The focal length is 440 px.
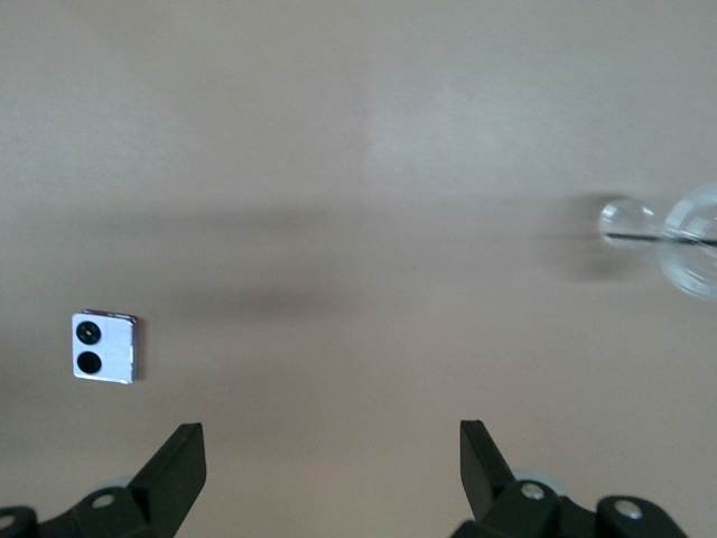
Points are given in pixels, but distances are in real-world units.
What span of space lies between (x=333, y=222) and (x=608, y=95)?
33.0 centimetres

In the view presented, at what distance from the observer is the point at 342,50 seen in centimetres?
46.4

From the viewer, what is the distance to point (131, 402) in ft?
1.851

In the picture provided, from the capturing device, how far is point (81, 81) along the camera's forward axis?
0.479 meters

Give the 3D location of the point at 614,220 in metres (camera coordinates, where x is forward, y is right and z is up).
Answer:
(0.491, 0.289, 0.058)

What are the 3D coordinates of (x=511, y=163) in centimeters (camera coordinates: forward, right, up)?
(48.2, 16.8, 12.0)

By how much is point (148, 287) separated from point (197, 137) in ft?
0.629

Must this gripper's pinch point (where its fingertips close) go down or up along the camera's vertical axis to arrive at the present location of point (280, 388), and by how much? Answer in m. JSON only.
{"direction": "down", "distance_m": 0.090}

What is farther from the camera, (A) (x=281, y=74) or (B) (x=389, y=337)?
(B) (x=389, y=337)

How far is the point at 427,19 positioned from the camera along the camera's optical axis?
1.489 feet

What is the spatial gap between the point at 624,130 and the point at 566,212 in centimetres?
10.5

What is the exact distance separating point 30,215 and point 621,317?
0.719 meters

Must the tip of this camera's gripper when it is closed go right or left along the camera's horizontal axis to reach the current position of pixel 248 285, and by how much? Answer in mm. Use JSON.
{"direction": "left", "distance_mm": 126}

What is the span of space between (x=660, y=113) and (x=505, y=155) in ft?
0.557

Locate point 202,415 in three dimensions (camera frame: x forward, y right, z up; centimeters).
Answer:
(56.4, -20.8, -18.9)

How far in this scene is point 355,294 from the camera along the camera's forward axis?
0.522 metres

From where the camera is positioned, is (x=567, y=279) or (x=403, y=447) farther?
(x=403, y=447)

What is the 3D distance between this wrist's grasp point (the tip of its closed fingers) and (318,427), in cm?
42.6

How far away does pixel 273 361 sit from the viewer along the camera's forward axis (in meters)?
0.545

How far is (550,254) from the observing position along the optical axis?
0.503 m

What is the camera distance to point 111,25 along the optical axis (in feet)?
1.528

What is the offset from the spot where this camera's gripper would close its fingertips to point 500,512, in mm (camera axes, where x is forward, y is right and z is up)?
(-66, 42, 5)

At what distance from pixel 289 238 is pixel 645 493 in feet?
1.874

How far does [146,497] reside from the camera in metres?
0.113

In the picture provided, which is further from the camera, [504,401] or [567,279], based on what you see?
[504,401]
